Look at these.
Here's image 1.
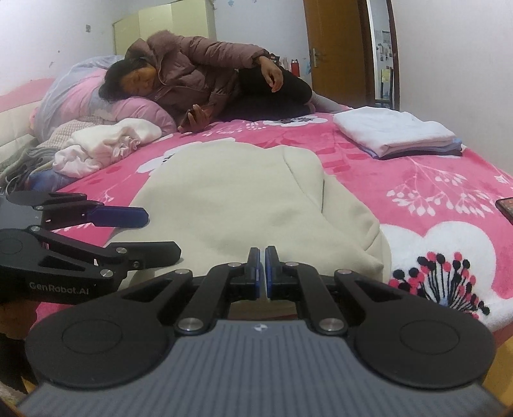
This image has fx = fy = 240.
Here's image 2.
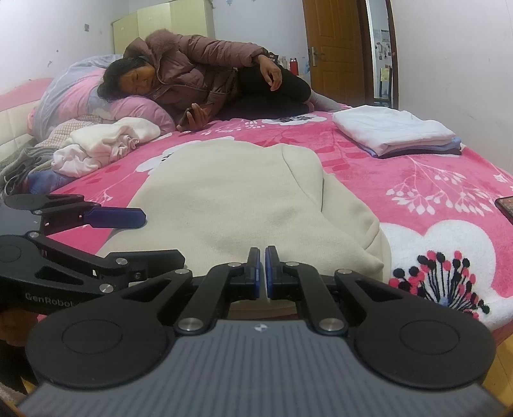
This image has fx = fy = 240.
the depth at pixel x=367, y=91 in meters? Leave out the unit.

2.455

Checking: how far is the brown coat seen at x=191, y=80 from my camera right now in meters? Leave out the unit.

0.870

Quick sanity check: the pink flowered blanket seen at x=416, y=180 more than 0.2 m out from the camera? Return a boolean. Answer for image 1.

True

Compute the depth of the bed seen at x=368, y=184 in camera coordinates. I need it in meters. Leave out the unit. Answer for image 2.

0.313

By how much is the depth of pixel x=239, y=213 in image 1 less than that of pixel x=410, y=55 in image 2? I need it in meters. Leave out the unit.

1.169

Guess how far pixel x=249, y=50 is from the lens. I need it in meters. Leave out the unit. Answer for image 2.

0.744

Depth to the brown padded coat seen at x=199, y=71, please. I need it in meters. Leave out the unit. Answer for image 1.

0.892

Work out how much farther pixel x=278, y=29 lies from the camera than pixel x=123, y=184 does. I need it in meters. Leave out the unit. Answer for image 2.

1.710

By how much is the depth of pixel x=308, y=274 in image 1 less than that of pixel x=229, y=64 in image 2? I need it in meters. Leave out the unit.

0.751

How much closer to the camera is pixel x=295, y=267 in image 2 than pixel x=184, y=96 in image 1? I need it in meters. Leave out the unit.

0.798

